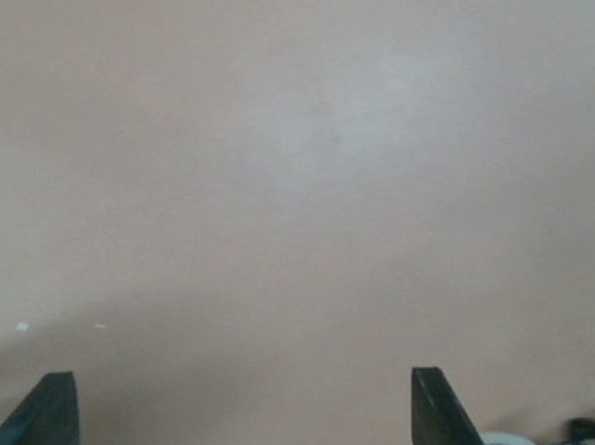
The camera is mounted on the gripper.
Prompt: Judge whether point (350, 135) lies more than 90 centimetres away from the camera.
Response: no

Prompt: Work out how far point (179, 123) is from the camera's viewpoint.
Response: around 50.5 centimetres

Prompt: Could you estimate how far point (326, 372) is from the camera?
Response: around 53.0 centimetres

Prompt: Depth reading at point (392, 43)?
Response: around 53.0 centimetres

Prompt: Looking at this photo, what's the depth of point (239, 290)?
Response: around 51.7 centimetres

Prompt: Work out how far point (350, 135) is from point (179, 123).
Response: around 15.8 centimetres

